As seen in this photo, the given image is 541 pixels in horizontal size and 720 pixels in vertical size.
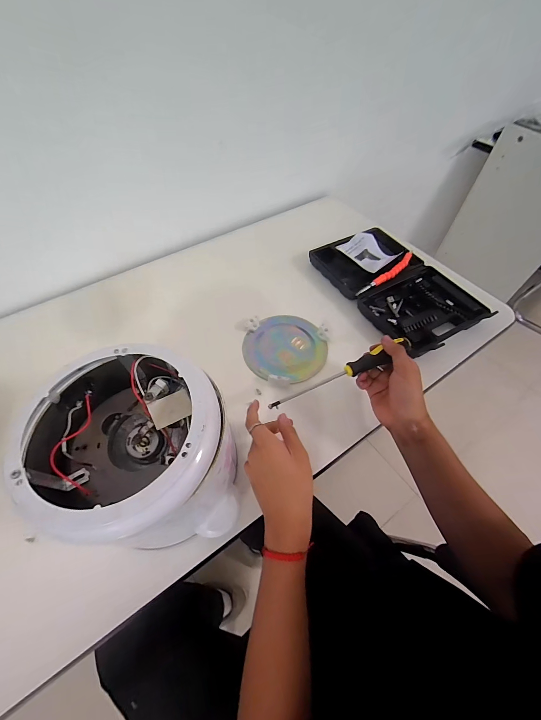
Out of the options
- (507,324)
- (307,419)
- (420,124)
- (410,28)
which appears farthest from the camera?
(420,124)

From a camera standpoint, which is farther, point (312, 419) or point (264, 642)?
point (312, 419)

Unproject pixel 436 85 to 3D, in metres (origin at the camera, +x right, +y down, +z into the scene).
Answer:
(0.568, -0.943, 1.017)

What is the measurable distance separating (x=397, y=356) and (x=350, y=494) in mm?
590

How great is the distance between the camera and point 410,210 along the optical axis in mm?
1335

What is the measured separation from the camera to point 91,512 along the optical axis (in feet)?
0.82

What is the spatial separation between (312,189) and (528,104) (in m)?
0.80

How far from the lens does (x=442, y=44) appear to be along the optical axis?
932 mm

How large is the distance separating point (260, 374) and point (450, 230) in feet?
4.26

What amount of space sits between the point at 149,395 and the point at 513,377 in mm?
1677

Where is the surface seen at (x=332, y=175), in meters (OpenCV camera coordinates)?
(0.289, -0.858, 1.379)

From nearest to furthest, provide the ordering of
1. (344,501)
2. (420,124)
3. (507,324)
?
1. (507,324)
2. (344,501)
3. (420,124)

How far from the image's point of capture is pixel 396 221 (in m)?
1.39

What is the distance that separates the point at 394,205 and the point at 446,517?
1.37 m

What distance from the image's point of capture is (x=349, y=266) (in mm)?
661

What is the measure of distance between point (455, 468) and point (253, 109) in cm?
148.7

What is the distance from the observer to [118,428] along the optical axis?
15.32 inches

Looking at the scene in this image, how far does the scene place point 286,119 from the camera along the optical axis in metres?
1.24

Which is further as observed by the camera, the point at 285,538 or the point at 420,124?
the point at 420,124

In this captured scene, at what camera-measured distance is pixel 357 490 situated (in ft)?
2.77

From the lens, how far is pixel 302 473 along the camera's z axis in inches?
14.38

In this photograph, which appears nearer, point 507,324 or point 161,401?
point 161,401

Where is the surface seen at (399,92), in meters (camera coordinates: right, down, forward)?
(0.470, -0.979, 1.083)
